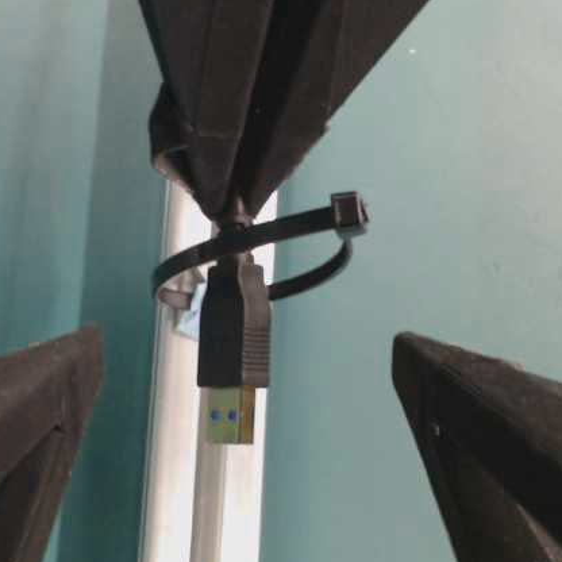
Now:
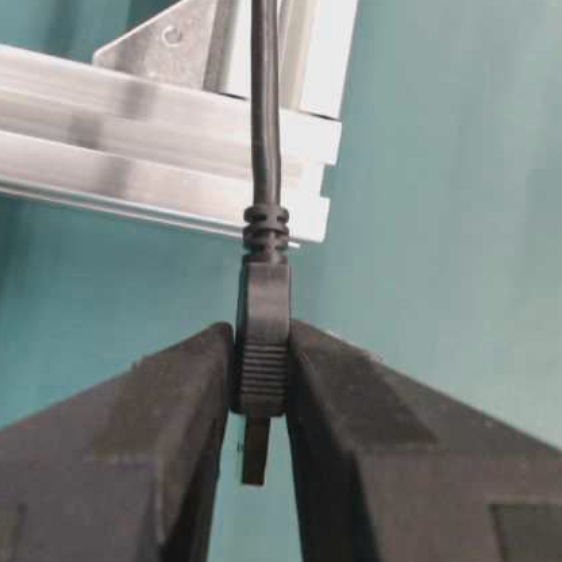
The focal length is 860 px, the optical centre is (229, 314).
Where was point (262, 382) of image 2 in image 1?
moved
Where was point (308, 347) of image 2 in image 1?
on the gripper
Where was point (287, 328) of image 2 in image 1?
moved
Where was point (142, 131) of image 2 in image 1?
out of view
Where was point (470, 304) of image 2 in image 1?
out of view
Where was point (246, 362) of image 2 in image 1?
moved
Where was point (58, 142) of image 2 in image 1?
out of view
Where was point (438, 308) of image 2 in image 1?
out of view
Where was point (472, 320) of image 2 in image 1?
out of view
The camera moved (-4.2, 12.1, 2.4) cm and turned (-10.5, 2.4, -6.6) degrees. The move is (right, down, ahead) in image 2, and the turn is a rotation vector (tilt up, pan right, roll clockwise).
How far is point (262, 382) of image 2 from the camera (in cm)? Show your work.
Match in image 1: it moved, so can't triangulate
Depth by eye: about 15.0 cm
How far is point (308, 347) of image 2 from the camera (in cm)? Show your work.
Match in image 1: it moves with the camera, so can't triangulate
Depth by eye: about 13.4 cm
